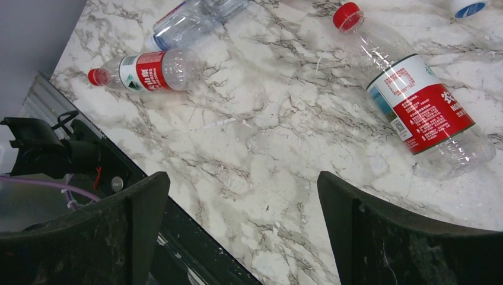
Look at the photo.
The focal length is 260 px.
If this photo were rotated 180 degrees, would the red-labelled bottle at pixel column 448, row 142 end up left of centre?
=> Yes
Suppose the image is cut down the middle and the two halves trade places. Would the blue label at pixel column 463, row 11 then sit in the right-hand half?
=> No
